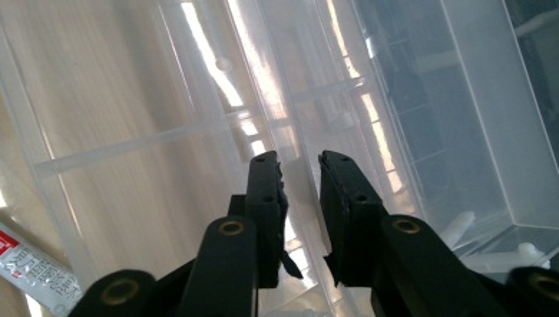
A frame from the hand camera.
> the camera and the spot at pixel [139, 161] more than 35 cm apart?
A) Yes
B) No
B) No
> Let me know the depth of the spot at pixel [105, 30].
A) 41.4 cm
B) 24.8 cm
B) 24.8 cm
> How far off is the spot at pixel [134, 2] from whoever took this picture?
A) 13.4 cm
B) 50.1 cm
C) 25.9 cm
C) 25.9 cm
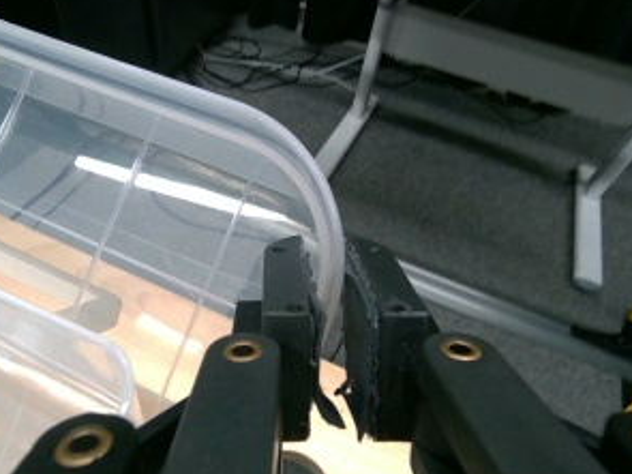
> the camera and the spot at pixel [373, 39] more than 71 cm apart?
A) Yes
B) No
A) Yes
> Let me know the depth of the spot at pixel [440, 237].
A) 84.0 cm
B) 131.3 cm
B) 131.3 cm
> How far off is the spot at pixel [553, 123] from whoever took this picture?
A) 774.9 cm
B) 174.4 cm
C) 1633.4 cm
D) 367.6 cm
B) 174.4 cm
